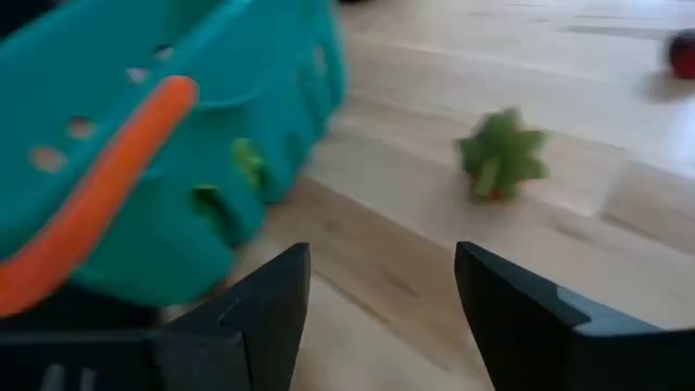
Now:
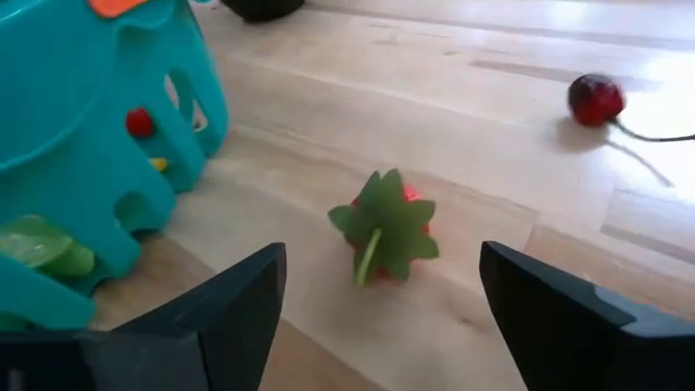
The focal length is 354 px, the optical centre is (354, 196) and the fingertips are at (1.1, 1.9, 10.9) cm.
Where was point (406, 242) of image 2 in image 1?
[517, 166]
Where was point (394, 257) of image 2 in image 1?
[506, 180]
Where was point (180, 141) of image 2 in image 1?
[321, 97]
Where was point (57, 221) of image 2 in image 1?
[257, 145]
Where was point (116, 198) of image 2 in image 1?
[286, 135]
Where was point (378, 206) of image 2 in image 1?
[494, 138]
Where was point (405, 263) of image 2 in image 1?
[515, 185]
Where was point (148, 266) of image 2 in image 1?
[294, 196]
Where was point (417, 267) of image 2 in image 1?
[521, 193]
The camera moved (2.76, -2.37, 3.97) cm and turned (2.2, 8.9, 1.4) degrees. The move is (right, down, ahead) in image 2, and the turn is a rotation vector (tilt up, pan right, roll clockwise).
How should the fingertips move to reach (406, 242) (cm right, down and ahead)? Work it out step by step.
Same point in image 1: (517, 166)
Lens distortion: small
With the camera's turn undone = (517, 166) rotated by (-2.2, -8.9, -1.4) degrees = (453, 178)
Parallax in y = 178 - 242 = -64 px
Pixels from centre = 178 - 196 = -18 px
Depth = (focal length · move down - pixels from centre · move ahead) / parallax = (354 · (-2.37) - (-18) · 3.97) / (-64) = (-838.98 - (-71.46)) / (-64) = -767.52 / (-64) = 12.0 cm
Right of the camera = (x - centre x) · depth / focal length = (406 - 354) · 12.0 / 354 = 1.8 cm
Down from the camera = (y - centre y) · depth / focal length = (242 - 196) · 12.0 / 354 = 1.6 cm
Offset = (right, down, depth) - fingertips = (1.8, 1.6, 12.0) - (1.1, 1.9, 10.9) = (0.7, -0.3, 1.1) cm
Between the fingers? maybe
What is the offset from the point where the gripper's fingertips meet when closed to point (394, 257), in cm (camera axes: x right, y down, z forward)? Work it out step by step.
Same point in image 1: (506, 180)
Lens distortion: small
With the camera's turn undone = (506, 180) rotated by (-2.2, -8.9, -1.4) degrees = (444, 191)
Parallax in y = 191 - 257 = -66 px
Pixels from centre = 191 - 196 = -5 px
Depth = (focal length · move down - pixels from centre · move ahead) / parallax = (354 · (-2.37) - (-5) · 3.97) / (-66) = (-838.98 - (-19.85)) / (-66) = -819.13 / (-66) = 12.4 cm
Right of the camera = (x - centre x) · depth / focal length = (394 - 354) · 12.4 / 354 = 1.4 cm
Down from the camera = (y - centre y) · depth / focal length = (257 - 196) · 12.4 / 354 = 2.1 cm
Offset = (right, down, depth) - fingertips = (1.4, 2.1, 12.4) - (1.1, 1.9, 10.9) = (0.3, 0.2, 1.5) cm
Between the fingers? maybe
